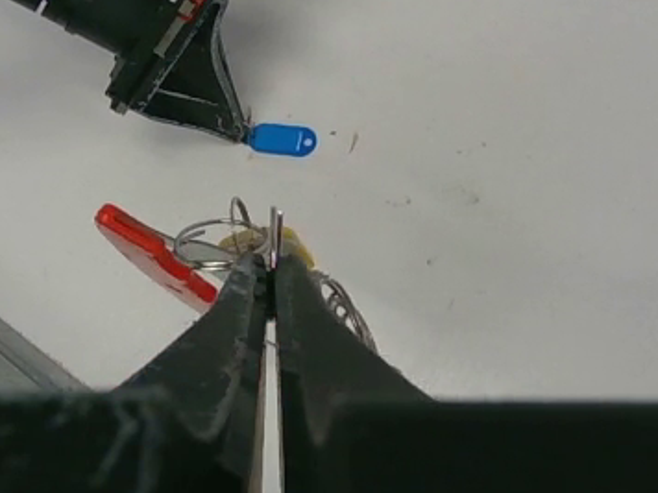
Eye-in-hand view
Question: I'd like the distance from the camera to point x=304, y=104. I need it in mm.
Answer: approximately 506 millimeters

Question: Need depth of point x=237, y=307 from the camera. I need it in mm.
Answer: approximately 110 millimeters

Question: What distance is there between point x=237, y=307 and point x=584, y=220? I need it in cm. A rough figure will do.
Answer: approximately 38 centimeters

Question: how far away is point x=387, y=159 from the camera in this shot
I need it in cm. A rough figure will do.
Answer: approximately 48 centimeters

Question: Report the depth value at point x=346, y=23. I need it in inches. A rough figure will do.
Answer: approximately 20 inches

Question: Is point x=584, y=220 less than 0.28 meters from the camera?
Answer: no

